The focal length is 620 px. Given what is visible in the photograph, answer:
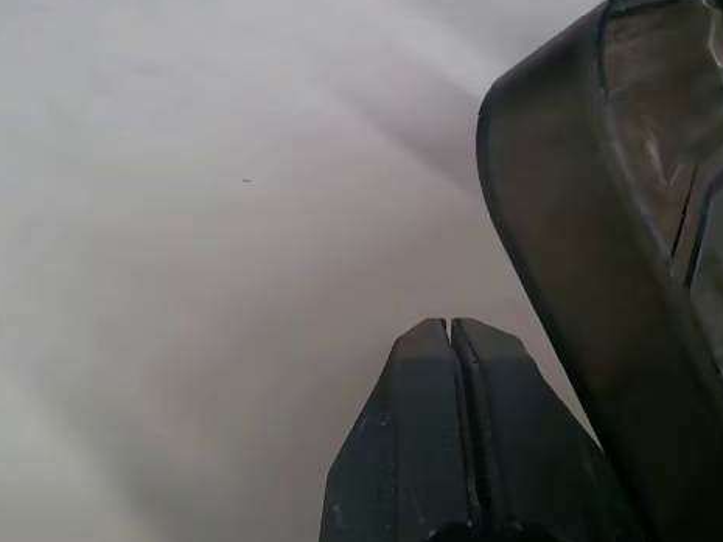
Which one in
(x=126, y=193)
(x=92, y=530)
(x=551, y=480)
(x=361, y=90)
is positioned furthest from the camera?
(x=361, y=90)

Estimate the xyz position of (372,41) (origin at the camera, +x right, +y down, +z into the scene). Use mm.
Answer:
(3, -67, 181)

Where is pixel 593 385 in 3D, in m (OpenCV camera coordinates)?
(0.022, 0.011, 0.058)

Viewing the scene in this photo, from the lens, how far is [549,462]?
63 millimetres

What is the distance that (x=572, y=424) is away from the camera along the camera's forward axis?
2.66 inches

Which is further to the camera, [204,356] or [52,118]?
[52,118]

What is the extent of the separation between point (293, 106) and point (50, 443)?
9.6 cm

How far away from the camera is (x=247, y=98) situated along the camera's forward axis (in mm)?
153

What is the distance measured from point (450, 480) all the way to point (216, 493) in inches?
1.72

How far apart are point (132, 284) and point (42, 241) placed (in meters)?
0.02

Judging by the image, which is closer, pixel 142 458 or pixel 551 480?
pixel 551 480

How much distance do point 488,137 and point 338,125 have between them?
0.10 m

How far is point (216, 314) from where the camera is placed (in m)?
0.11

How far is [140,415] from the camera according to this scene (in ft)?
0.32

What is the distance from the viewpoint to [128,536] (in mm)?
85

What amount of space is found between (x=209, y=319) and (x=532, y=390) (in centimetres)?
6.1

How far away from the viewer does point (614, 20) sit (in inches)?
2.59

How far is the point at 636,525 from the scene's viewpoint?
59 millimetres

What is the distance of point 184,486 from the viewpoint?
0.297 feet

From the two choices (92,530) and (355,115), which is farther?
(355,115)

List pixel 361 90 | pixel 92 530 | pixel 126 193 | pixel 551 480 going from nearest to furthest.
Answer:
pixel 551 480 → pixel 92 530 → pixel 126 193 → pixel 361 90

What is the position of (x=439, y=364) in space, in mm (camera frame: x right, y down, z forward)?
(10, 12, 77)

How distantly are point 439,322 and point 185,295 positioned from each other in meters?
0.05
